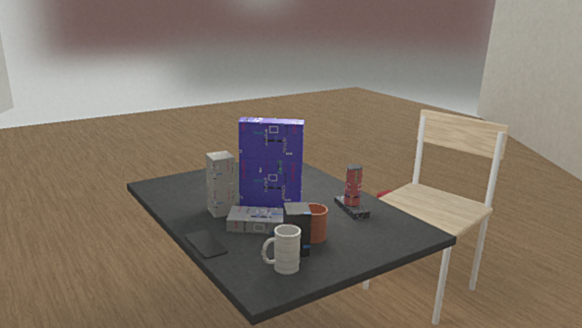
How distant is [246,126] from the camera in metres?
1.52

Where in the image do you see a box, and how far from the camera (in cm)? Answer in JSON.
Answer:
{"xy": [254, 220], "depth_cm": 144.5}

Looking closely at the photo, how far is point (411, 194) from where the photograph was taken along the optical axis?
7.857 ft

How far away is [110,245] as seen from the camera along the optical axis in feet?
8.98

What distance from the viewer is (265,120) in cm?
153.1

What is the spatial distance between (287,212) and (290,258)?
12.8cm

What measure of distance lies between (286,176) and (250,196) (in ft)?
0.47

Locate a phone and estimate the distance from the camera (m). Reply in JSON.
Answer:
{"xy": [205, 244], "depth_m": 1.361}

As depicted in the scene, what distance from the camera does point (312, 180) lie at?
187.3 cm

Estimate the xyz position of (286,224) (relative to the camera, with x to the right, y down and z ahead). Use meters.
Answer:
(-0.012, 0.161, 1.289)

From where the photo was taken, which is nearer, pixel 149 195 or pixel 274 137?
pixel 274 137

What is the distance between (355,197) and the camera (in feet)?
5.20

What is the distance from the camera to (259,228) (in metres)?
1.45

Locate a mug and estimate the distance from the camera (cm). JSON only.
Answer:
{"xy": [284, 249], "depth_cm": 122.2}

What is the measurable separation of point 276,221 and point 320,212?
0.14 m

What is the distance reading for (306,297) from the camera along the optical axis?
1.17 meters

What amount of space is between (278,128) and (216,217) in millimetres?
347

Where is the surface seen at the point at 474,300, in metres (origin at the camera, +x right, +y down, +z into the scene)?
(0.890, 0.665, 2.350)
